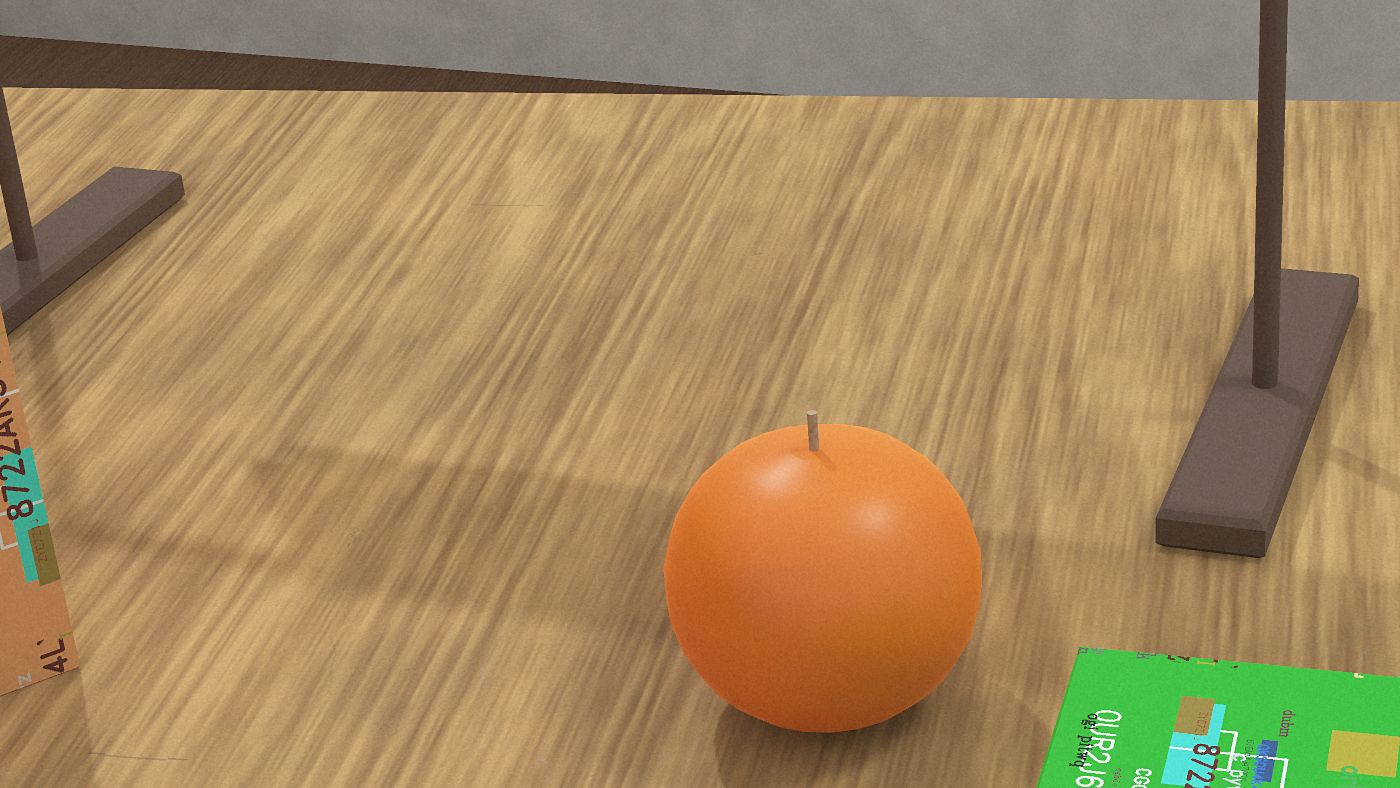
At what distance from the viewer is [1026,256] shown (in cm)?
91.3

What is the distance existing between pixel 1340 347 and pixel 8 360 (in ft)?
1.32

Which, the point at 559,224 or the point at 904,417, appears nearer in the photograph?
the point at 904,417

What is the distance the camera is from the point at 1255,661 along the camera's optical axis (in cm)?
69.1

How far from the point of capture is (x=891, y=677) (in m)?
0.65

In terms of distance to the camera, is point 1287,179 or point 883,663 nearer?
point 883,663

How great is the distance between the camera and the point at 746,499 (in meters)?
0.65

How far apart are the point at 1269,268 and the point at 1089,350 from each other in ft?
0.29

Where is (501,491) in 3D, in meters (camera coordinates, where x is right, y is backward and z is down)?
(-0.059, -0.799, 0.029)

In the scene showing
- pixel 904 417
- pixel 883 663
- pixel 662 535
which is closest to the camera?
pixel 883 663

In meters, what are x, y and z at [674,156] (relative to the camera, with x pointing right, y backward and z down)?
(-0.010, -1.013, -0.089)

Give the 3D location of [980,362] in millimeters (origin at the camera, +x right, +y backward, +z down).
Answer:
(88, -847, -10)

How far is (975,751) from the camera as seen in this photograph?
66.6cm

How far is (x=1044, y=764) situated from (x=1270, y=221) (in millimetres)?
250

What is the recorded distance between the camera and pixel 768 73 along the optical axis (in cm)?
337.6

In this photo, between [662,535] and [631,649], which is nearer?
[631,649]

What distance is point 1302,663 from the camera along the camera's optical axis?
68.8cm

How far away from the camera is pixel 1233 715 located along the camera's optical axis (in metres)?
0.58

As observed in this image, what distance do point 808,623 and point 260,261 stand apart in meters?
0.38

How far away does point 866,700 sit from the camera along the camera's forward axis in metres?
0.65

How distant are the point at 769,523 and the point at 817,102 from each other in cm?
43.4

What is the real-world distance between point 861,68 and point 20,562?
8.789 feet

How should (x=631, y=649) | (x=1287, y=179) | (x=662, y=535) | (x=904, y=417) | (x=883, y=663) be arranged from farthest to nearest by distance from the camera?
(x=1287, y=179) > (x=904, y=417) > (x=662, y=535) > (x=631, y=649) > (x=883, y=663)
